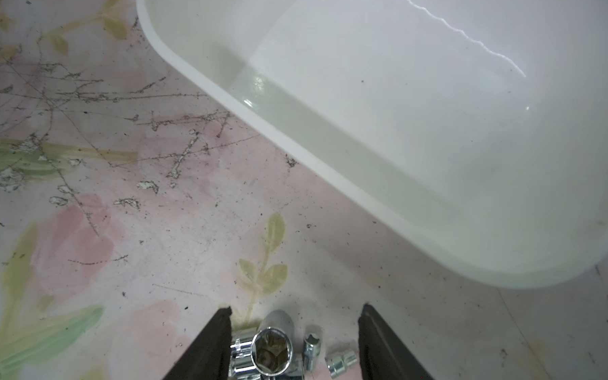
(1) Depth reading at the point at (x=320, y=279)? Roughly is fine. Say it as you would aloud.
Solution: one hundred fifty-eight millimetres
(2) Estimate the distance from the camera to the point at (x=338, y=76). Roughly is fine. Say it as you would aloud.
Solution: one hundred seventy-three millimetres
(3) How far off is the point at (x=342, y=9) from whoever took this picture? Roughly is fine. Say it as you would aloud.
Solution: one hundred eighty millimetres
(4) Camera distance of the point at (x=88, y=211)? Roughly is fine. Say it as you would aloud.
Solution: one hundred sixty-five millimetres
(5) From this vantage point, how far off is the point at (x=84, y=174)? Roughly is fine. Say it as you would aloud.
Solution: one hundred sixty-nine millimetres
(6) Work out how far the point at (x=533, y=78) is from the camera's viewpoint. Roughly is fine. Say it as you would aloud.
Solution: one hundred sixty-three millimetres
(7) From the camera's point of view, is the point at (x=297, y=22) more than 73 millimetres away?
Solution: yes
